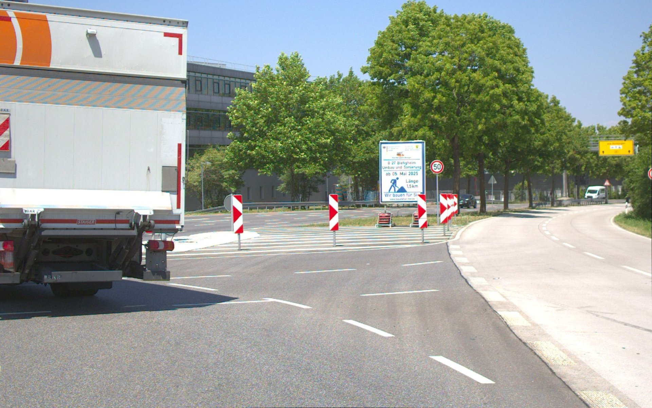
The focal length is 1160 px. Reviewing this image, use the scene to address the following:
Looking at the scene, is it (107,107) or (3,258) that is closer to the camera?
(107,107)

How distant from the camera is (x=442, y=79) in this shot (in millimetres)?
69709

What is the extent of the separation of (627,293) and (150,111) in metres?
8.34

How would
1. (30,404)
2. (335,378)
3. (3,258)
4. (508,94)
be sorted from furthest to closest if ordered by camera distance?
(508,94) → (3,258) → (335,378) → (30,404)

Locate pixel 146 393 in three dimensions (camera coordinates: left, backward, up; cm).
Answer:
(132, -867, -143)

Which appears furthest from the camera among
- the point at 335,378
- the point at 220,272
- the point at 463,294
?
the point at 220,272

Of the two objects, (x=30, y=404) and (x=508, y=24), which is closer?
(x=30, y=404)

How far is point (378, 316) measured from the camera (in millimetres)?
14025

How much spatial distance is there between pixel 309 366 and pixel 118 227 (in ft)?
14.1

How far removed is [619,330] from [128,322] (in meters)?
5.50

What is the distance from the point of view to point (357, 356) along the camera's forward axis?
34.5 feet

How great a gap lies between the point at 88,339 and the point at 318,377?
3.35 m

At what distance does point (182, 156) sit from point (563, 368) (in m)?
5.64

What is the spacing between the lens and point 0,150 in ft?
41.7

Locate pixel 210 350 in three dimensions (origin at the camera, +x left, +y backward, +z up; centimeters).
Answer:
(106, -1080, -139)

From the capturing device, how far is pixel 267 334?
477 inches

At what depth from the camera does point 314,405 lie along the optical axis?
8.17 m

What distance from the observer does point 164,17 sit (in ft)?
45.1

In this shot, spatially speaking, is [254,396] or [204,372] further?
[204,372]

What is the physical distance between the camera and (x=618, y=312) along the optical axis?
14.9 metres

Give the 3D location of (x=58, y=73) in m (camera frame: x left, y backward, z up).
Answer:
(2.98, -13.04, 1.40)

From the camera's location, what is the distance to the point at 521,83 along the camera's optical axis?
77.1 meters

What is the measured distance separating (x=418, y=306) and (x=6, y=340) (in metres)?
5.73
